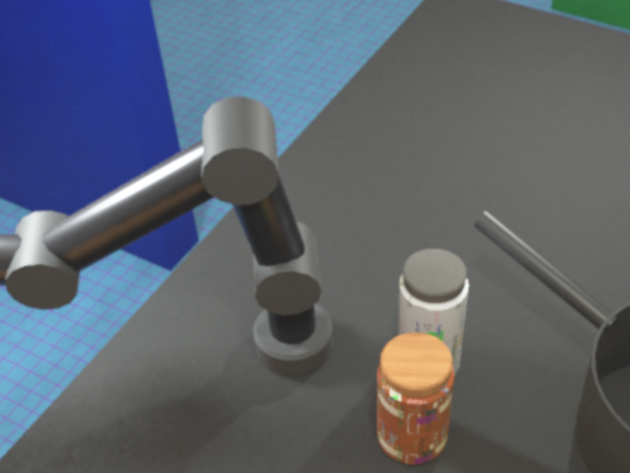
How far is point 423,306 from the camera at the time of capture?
2.843 ft

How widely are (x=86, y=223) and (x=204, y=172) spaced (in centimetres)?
14.2

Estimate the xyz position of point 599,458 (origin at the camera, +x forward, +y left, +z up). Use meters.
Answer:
(0.848, -0.271, -0.212)

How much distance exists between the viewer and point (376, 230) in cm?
113.0

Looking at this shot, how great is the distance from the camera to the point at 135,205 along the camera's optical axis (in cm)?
82.3

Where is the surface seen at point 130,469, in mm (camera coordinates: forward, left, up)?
(912, 184, -233)

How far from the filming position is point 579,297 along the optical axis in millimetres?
883

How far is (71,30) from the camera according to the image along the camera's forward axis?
6.354 ft

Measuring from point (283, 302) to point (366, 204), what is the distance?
0.983 feet

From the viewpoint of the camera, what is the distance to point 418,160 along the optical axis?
1220 millimetres

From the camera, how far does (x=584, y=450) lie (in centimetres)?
88.1

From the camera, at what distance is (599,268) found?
3.502 ft

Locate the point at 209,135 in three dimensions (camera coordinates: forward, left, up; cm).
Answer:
(78.9, 9.0, 8.7)

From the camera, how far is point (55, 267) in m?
0.85
